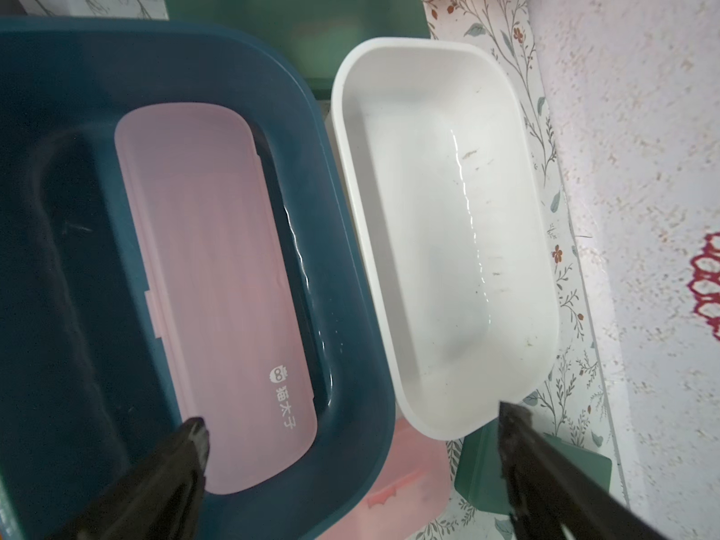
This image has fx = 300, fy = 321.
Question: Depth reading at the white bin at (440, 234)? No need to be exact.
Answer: 282 mm

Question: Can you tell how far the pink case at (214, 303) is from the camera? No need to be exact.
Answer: 178 mm

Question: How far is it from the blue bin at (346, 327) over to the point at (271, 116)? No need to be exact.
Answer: 135 mm

